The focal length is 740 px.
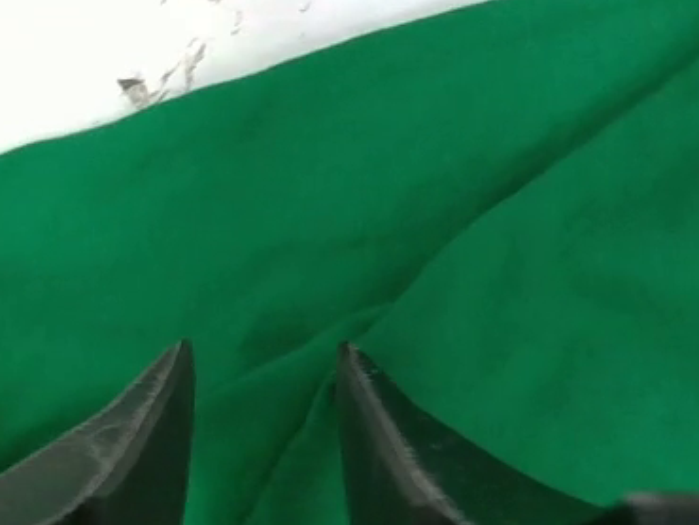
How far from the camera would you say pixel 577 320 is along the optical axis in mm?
158

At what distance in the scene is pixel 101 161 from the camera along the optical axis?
18.3cm

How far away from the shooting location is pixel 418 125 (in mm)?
174

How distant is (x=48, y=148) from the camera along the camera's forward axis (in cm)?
18.6

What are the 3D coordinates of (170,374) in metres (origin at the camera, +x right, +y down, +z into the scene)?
(-0.030, 0.019, 0.123)

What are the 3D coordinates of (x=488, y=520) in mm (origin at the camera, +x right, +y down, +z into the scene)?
(12, 23, 68)

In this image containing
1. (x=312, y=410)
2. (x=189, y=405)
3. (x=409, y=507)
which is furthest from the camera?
(x=312, y=410)

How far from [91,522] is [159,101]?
0.137 m

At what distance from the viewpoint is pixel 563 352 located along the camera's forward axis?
0.158 metres

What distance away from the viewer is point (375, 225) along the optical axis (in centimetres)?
17.7

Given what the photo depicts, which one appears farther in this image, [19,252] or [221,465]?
[19,252]

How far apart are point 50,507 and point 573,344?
116 mm

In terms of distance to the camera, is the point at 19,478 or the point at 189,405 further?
the point at 189,405

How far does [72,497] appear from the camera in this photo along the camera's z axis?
7.4cm

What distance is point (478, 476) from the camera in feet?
0.278

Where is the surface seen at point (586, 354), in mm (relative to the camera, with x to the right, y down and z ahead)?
(49, 19, 158)

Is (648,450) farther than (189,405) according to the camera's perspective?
Yes

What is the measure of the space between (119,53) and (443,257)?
0.320 feet

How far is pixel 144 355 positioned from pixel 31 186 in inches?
2.15

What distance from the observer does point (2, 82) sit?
18.9 cm

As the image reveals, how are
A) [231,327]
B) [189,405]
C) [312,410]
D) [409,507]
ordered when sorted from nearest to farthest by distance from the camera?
[409,507], [189,405], [312,410], [231,327]

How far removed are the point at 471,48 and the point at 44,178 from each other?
111mm

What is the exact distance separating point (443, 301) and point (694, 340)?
2.04 inches
